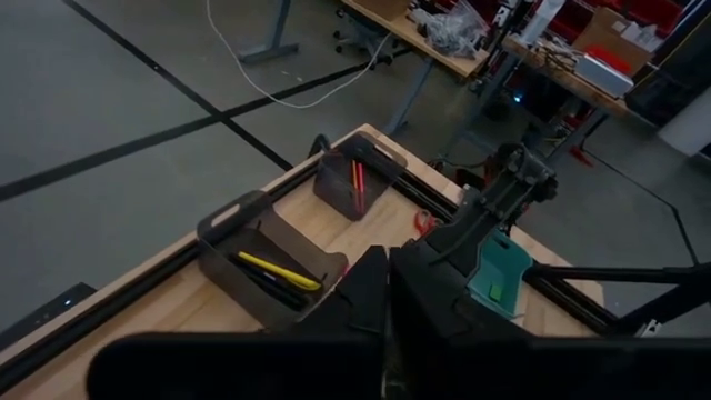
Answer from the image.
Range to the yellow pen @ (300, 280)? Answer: 544mm
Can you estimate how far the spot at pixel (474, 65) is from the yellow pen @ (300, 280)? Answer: 2102mm
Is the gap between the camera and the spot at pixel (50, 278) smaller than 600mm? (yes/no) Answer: no
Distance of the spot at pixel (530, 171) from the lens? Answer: 427mm
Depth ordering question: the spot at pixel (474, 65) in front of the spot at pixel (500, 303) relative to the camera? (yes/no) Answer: no
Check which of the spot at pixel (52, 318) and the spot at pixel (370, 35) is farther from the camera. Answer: the spot at pixel (370, 35)
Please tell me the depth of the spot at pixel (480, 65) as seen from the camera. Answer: 2277mm
